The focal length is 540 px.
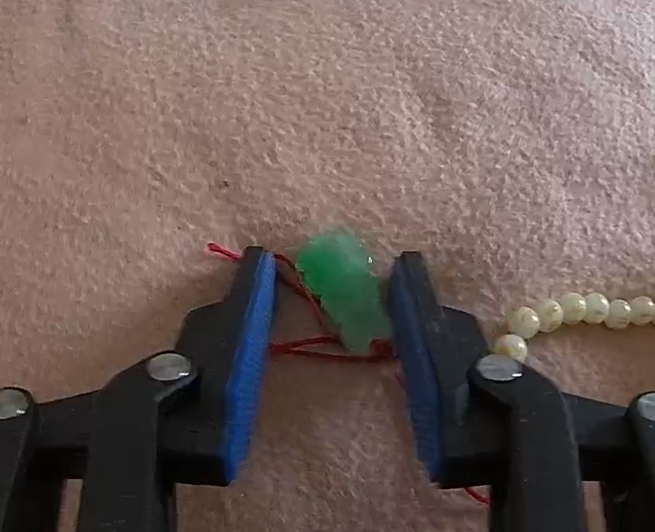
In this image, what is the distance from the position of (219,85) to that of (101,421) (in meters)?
0.100

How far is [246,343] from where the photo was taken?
0.092 metres

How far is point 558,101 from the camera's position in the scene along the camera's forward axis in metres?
0.145

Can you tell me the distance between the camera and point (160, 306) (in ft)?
0.391

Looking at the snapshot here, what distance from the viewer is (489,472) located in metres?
0.075

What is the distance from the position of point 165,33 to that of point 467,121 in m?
0.092

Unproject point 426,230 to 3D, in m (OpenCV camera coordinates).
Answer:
(0.024, -0.008, 0.129)

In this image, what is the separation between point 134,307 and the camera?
118mm

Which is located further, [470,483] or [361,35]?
[361,35]

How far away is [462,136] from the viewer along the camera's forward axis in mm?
139

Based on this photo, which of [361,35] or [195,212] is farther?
[361,35]

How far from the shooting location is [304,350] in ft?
0.388

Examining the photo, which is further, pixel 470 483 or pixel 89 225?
pixel 89 225

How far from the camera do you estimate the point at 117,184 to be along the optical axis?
12.7 centimetres

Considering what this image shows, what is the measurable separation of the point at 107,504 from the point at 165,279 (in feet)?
0.226

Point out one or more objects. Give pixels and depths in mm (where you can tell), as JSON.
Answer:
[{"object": "cream bead bracelet", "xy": [629, 321]}, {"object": "green jade pendant", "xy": [343, 297], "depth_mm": 120}]

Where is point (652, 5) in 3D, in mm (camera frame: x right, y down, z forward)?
(130, -94, 164)

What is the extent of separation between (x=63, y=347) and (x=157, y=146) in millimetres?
57
